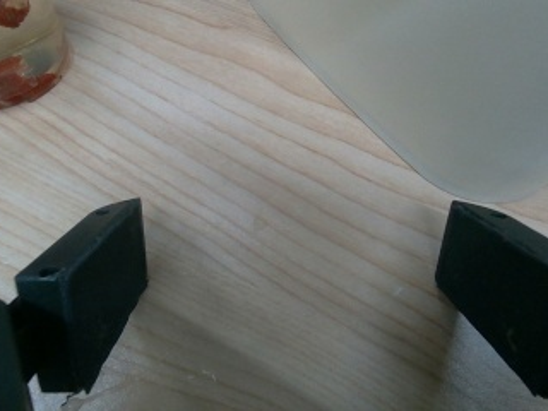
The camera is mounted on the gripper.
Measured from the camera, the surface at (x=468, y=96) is 5 inches away.
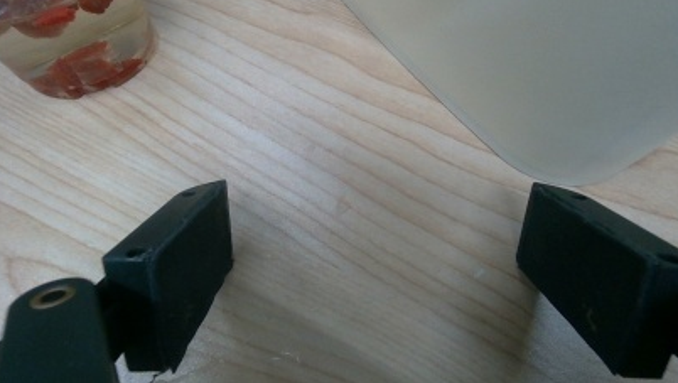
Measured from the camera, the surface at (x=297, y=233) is 4 inches away.
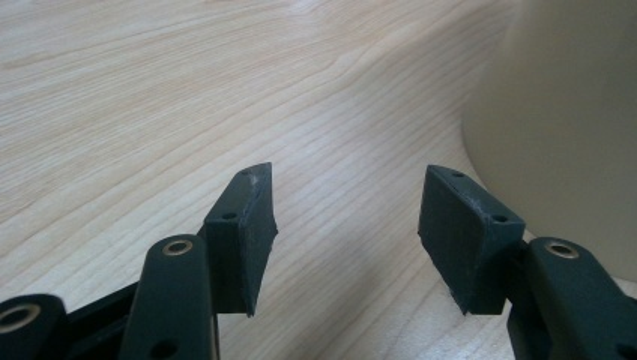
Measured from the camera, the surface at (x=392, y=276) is 5 inches away.
